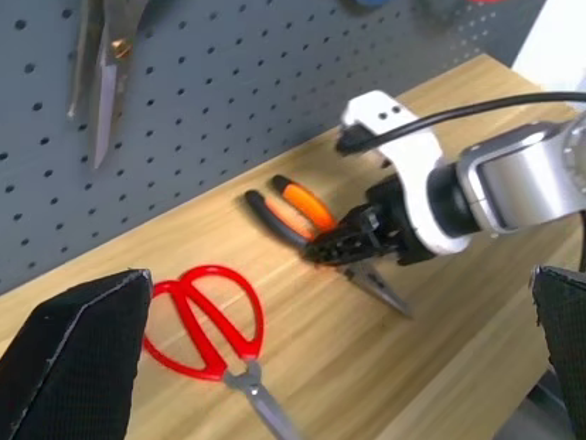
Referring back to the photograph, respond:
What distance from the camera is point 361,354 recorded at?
0.39 meters

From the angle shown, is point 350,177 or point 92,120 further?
point 350,177

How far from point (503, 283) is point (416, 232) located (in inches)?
5.18

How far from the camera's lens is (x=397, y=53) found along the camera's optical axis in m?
0.55

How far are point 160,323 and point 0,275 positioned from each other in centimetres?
10.9

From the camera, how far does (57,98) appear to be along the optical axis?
0.31m

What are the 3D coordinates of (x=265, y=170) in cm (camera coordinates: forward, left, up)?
(49.6, 2.5, 4.4)

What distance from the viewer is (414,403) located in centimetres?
36.7

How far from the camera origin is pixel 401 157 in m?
0.36

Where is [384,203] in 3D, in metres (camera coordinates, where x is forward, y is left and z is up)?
(0.383, -0.063, 0.011)

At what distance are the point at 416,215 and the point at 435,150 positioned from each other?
0.147ft

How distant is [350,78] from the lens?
0.52m

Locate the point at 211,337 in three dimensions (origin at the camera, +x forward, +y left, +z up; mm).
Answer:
(376, 55, -80)

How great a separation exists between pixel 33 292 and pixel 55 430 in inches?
13.53

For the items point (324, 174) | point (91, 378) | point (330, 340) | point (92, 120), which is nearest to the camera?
point (91, 378)

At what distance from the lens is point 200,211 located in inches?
17.76

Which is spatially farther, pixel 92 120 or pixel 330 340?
pixel 330 340

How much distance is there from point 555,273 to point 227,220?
365mm

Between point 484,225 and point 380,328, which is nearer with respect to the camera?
point 484,225

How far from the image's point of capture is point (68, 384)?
0.07m

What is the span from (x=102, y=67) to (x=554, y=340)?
0.27 m

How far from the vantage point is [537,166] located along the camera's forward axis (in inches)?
12.08

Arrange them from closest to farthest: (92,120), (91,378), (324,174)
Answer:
1. (91,378)
2. (92,120)
3. (324,174)
